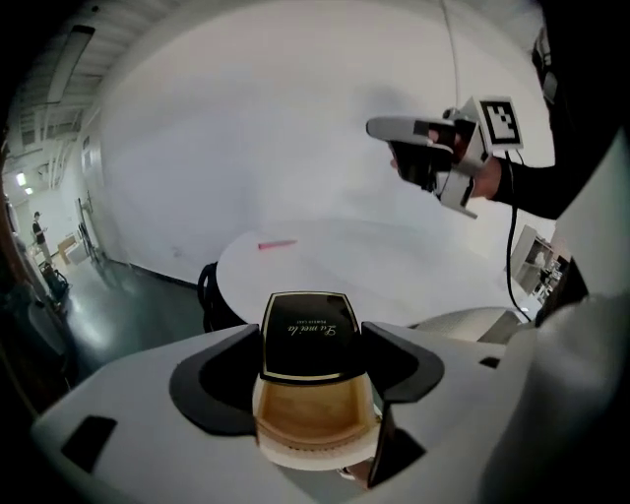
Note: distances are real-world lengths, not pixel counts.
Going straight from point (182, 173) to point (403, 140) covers 110.8 cm.
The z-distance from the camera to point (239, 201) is 73.7 cm.
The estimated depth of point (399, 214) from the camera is 67.4 cm.
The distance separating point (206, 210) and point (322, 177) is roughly 71.6 cm.
